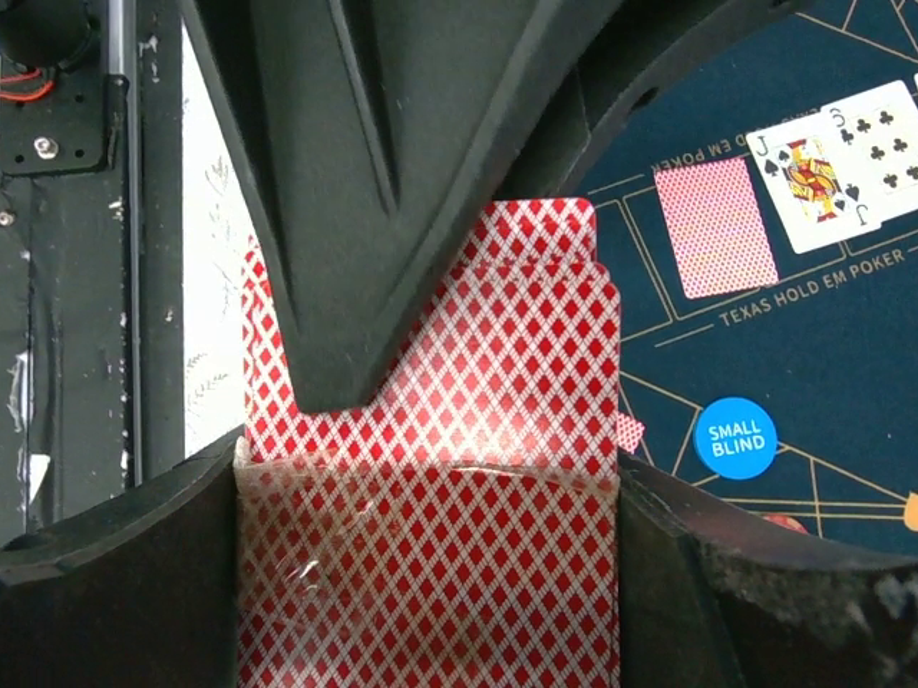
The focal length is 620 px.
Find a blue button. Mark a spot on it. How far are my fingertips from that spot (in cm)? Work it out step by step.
Where the fingertips would meet: at (414, 427), depth ≈ 14.9 cm
Blue button: at (735, 429), depth ≈ 38.1 cm
Forward = object depth - fingertip depth = 38.1 - 14.9 = 23.2 cm
Right of the fingertips ≈ 19.7 cm
Down from the fingertips ≈ 3.0 cm
Distance = √(forward² + right² + down²) = √(23.2² + 19.7² + 3.0²) = 30.6 cm
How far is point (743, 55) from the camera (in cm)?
42.6
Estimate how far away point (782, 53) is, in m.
0.426
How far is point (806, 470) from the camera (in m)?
0.381
